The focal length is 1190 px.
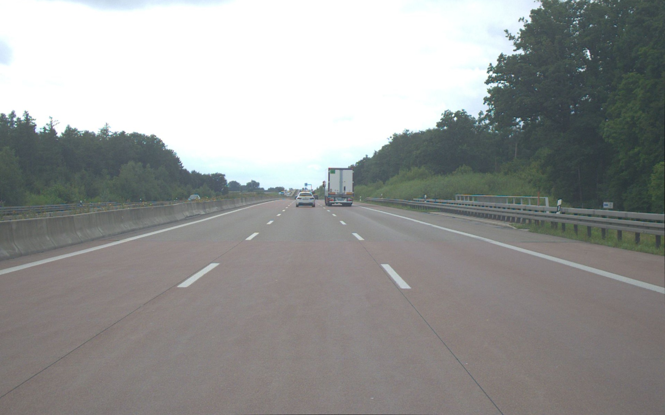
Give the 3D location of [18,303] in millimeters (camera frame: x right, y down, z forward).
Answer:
(-4177, 1327, 15885)

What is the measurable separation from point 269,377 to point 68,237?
22316 millimetres

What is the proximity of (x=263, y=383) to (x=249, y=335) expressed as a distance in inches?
119

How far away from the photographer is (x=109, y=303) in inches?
624

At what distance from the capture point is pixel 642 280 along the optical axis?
2011 centimetres

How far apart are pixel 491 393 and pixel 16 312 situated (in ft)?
24.9

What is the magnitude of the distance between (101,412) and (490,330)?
5.93 meters

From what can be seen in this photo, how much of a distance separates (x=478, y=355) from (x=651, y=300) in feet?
21.8

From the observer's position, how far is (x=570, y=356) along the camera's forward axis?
11111mm

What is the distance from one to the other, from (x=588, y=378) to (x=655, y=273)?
13.0 m

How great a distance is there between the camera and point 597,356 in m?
11.2

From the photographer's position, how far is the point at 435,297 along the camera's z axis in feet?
55.8

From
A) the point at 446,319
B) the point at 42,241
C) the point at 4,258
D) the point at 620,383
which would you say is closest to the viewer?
the point at 620,383

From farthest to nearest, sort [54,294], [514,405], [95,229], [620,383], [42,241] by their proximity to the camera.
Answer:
[95,229] > [42,241] > [54,294] > [620,383] > [514,405]

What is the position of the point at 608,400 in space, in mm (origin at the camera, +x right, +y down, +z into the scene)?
(2053, 1445, 8749)

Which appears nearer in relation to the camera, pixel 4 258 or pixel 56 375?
pixel 56 375

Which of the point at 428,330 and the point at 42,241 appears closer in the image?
the point at 428,330

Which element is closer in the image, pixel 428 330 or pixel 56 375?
pixel 56 375

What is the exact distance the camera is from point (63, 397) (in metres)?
8.68

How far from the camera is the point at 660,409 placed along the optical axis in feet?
27.4

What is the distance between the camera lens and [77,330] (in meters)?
12.9

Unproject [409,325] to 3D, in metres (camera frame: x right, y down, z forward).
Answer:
(0.90, 1.39, 13.52)

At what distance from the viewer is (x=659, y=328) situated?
13296mm
